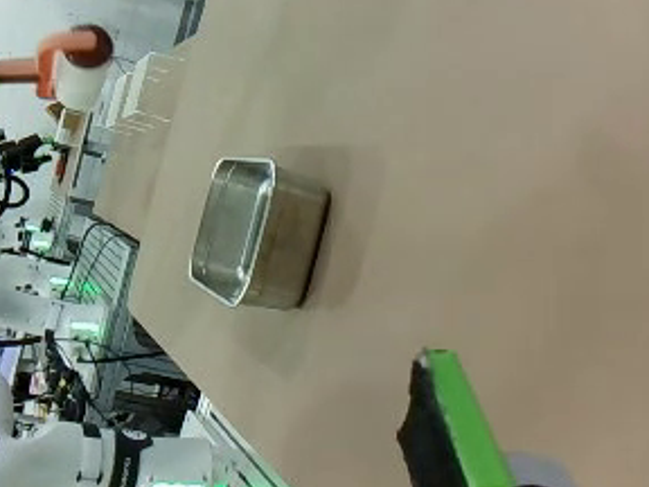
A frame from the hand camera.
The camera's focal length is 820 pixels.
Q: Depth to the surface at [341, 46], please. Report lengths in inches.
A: 28.8 in.
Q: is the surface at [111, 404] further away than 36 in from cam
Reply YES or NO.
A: YES.
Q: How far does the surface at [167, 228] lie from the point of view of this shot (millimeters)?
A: 1144 mm.
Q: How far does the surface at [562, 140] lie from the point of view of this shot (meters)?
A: 0.433 m.
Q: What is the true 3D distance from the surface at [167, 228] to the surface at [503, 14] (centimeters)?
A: 73.5 cm.
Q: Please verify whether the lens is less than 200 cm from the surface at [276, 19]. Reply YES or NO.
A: YES.
